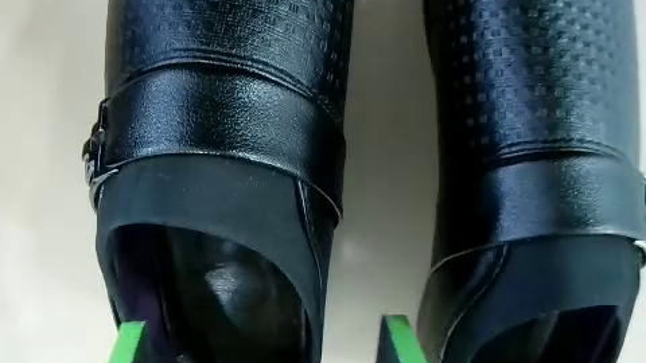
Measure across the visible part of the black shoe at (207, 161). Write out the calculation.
Physical size ≈ 7.3 cm
Edge pixels: (86, 154), (342, 169)
Apparent size = √((342 - 86)² + (169 - 154)²) = 256 px
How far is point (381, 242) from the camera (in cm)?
21.5
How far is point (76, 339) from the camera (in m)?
0.268
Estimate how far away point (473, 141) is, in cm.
12.9
